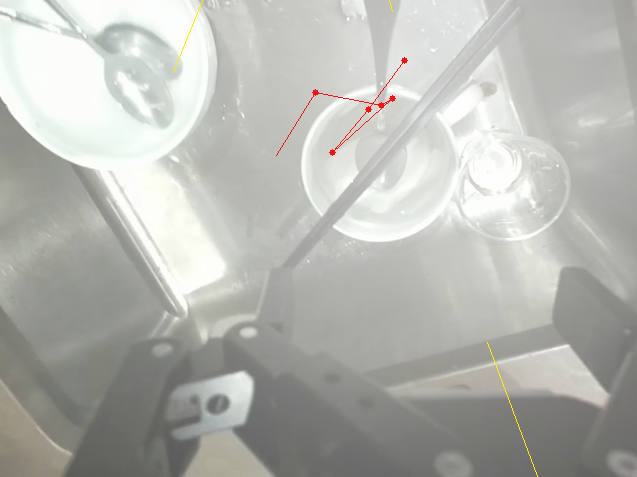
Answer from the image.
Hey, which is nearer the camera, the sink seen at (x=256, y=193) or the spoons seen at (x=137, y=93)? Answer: The spoons
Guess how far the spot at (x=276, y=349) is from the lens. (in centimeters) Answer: 10.9 cm
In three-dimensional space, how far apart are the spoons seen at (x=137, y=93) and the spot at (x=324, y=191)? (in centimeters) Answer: 16.3 cm
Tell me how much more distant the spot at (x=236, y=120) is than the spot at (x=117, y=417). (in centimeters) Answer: 33.7 cm
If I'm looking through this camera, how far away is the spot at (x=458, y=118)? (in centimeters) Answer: 32.2 cm
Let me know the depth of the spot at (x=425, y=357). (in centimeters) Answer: 29.1 cm
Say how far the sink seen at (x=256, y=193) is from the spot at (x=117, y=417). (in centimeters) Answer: 36.7 cm
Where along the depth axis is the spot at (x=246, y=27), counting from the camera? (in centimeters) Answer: 39.6 cm
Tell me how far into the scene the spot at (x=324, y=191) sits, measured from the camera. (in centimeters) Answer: 37.1 cm
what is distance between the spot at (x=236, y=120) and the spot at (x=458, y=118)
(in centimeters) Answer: 19.5 cm
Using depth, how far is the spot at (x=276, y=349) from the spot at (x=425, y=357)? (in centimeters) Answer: 20.2 cm
